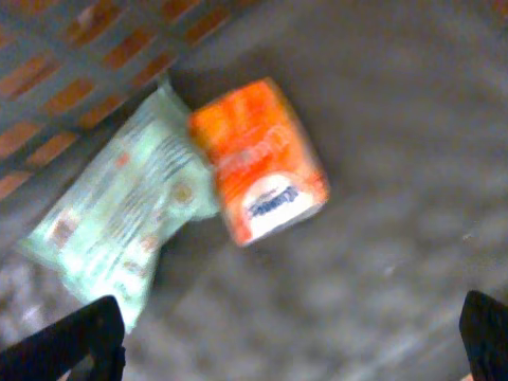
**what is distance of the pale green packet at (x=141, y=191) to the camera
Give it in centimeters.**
16.9 centimeters

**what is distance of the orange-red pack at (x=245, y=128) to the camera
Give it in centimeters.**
17.6 centimeters

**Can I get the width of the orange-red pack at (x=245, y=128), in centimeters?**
5.1 centimeters

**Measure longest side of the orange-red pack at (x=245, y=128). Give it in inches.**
3.0 inches

